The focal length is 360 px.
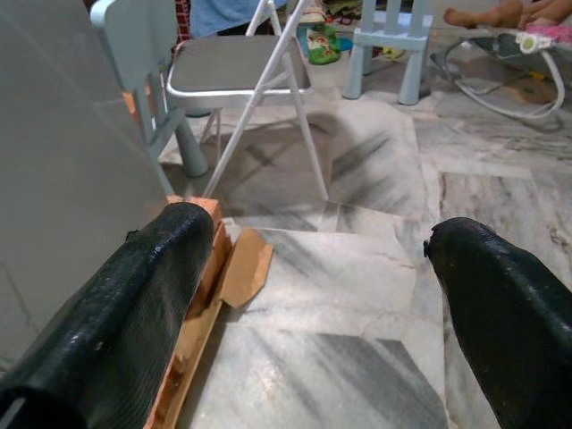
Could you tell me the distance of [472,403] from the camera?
0.74 meters

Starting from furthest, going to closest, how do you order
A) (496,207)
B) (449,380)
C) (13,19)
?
(496,207)
(449,380)
(13,19)

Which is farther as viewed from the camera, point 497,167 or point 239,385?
point 497,167

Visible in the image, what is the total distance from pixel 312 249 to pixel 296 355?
29.8 centimetres

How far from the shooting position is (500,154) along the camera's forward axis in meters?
1.26

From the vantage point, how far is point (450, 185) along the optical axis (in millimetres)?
1164

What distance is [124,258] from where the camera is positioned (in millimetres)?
69

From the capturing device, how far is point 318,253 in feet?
3.29

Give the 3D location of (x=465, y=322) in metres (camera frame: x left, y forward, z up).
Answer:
(-0.043, 0.085, -0.026)

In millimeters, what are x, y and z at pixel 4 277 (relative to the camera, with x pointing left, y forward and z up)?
(312, 394, -73)

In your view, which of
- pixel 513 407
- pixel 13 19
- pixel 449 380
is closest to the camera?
pixel 513 407

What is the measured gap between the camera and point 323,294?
0.92 metres

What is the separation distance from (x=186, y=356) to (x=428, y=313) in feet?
1.91

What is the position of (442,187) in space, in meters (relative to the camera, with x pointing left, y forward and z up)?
(-0.509, 1.160, 0.078)

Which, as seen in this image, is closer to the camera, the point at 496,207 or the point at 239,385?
the point at 239,385

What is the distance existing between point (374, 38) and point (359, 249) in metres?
0.86

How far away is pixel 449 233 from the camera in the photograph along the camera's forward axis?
3.67 inches

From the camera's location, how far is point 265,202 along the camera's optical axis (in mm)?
1145

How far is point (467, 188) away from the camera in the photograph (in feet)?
3.79

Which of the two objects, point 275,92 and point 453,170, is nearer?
point 275,92

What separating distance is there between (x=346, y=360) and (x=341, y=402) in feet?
0.29

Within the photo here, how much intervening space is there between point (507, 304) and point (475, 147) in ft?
4.58

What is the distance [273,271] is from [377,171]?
0.52 metres
